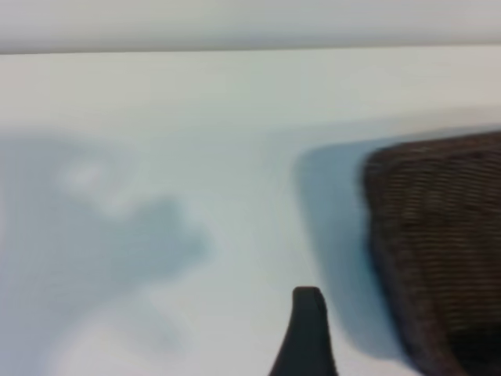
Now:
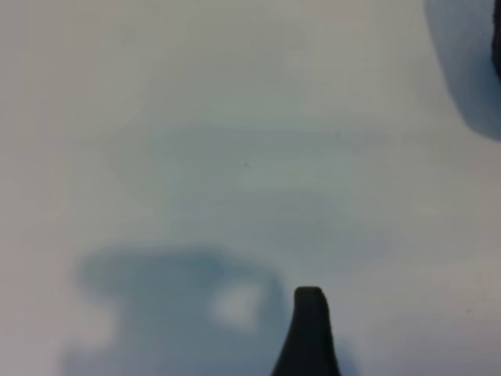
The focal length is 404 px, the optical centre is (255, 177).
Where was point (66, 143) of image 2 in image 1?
out of view
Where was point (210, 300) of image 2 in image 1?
out of view
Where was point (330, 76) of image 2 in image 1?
[182, 252]
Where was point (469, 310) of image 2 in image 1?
out of view
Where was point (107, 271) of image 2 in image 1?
out of view
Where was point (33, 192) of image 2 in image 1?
out of view
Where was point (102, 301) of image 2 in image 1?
out of view
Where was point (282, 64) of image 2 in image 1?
[125, 240]
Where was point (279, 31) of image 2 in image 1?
[118, 190]
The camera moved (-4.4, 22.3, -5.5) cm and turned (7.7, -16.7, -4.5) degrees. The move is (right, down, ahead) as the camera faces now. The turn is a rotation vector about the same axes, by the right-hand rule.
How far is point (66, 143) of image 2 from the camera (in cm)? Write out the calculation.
Match in image 1: out of view, so can't triangulate
Estimated depth ≈ 39.6 cm
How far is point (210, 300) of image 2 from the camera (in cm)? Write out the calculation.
Match in image 1: out of view, so can't triangulate
Estimated depth ≈ 32.1 cm
